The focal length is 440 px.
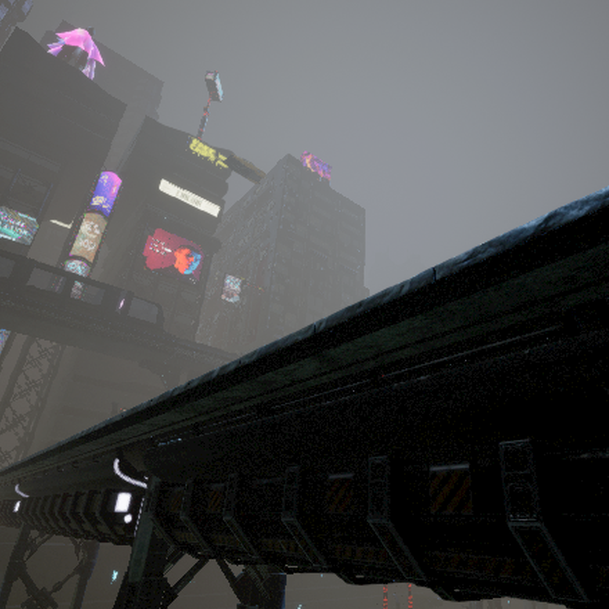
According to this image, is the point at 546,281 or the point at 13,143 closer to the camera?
the point at 546,281

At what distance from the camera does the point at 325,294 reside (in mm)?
67021

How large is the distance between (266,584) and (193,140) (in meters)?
59.6

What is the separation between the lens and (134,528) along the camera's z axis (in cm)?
981

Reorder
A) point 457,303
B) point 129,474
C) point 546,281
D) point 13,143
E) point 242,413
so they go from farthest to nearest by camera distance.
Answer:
point 13,143
point 129,474
point 242,413
point 457,303
point 546,281

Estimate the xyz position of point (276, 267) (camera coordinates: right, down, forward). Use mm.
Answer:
(-3442, -5095, 60923)

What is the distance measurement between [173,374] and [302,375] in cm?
3864

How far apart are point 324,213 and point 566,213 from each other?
240 ft

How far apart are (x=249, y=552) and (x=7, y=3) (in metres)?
109

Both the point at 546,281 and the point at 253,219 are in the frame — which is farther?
the point at 253,219

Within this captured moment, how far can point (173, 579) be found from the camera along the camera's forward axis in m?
33.3

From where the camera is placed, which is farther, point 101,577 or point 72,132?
point 72,132

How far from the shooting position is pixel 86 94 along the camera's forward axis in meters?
53.4

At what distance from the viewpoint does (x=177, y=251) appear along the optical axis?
51922 mm

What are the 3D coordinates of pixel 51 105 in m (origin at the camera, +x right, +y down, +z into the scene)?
(-26.94, -21.68, 51.33)

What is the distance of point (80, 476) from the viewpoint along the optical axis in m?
11.9

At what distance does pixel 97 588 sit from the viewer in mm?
30666

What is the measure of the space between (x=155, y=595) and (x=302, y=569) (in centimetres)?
360

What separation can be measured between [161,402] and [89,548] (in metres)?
17.1

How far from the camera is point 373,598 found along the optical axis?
41.9 meters

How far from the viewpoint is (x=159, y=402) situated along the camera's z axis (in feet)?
20.4

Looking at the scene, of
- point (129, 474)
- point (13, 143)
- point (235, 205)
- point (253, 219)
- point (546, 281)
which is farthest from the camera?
point (235, 205)

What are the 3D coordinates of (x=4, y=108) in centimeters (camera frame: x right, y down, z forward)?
(-2940, -1963, 4769)
